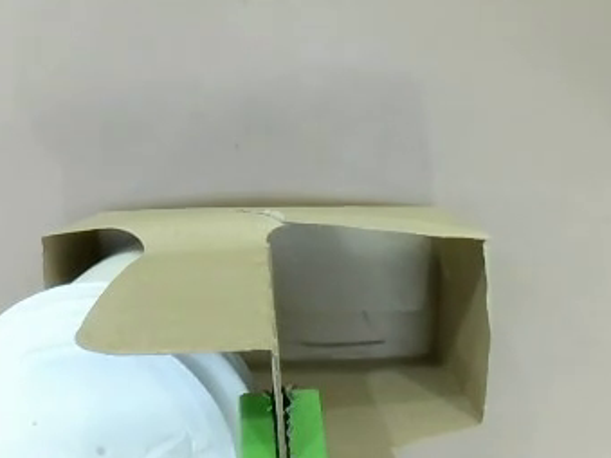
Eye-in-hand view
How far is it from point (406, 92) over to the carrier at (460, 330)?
approx 12.5cm
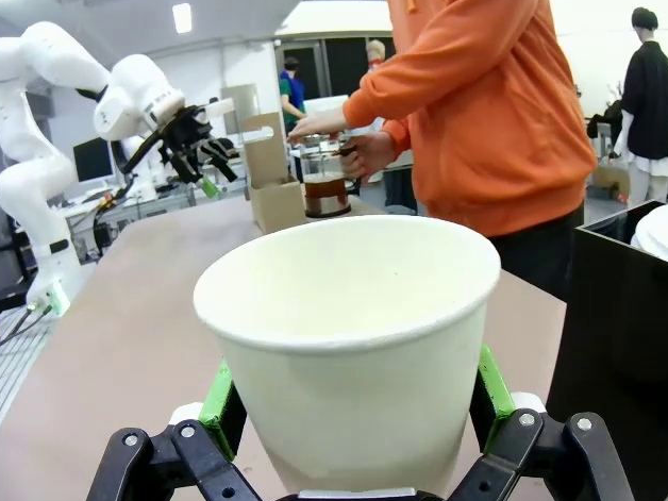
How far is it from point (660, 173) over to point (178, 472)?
approx 262.9cm
